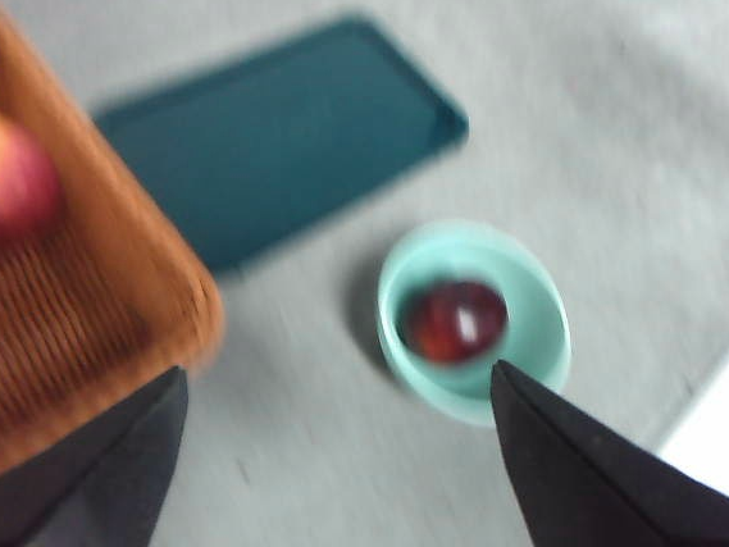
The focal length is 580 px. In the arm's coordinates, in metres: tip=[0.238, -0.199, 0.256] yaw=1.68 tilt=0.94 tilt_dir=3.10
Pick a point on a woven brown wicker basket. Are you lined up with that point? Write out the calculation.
Woven brown wicker basket: at (48, 328)
Where the gripper would land if lowered straight down: (260, 524)
Offset right in the picture ≈ -0.128 m
Offset up in the picture ≈ 0.096 m
Picture right, in the arm's axes = (cos(yaw), sin(yaw)) = (cos(1.68), sin(1.68)) = (-0.109, 0.994)
Picture up, in the arm's axes = (-sin(yaw), cos(yaw)) = (-0.994, -0.109)
Move = offset right * picture right + offset up * picture up = -0.128 * (-0.109, 0.994) + 0.096 * (-0.994, -0.109) = (-0.081, -0.138) m
Goal = tip + move = (0.238, -0.199) + (-0.081, -0.138) = (0.157, -0.337) m
Distance to move = sqrt((-0.081)^2 + (-0.138)^2) = 0.160 m
Lined up (within 0.02 m)? 0.160 >= 0.02, so no
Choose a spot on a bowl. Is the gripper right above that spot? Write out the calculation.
Bowl: at (452, 249)
Where the gripper would land if lowered straight down: (260, 524)
Offset right in the picture ≈ 0.114 m
Offset up in the picture ≈ 0.164 m
Picture right, in the arm's axes = (cos(yaw), sin(yaw)) = (cos(1.68), sin(1.68)) = (-0.109, 0.994)
Picture up, in the arm's axes = (-sin(yaw), cos(yaw)) = (-0.994, -0.109)
Move = offset right * picture right + offset up * picture up = 0.114 * (-0.109, 0.994) + 0.164 * (-0.994, -0.109) = (-0.175, 0.095) m
Goal = tip + move = (0.238, -0.199) + (-0.175, 0.095) = (0.063, -0.104) m
Distance to move = sqrt((-0.175)^2 + 0.095^2) = 0.199 m
Lined up (within 0.02 m)? 0.199 >= 0.02, so no
